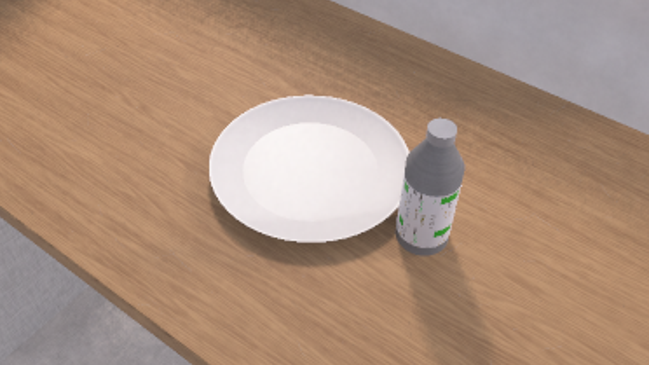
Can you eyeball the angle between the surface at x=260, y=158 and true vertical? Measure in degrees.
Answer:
90
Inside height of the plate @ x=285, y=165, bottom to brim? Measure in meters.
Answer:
0.014
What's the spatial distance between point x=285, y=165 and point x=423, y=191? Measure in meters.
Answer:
0.227
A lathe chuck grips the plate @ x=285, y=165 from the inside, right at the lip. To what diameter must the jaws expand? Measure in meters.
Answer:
0.252
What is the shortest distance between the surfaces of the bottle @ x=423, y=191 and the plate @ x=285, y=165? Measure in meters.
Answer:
0.007
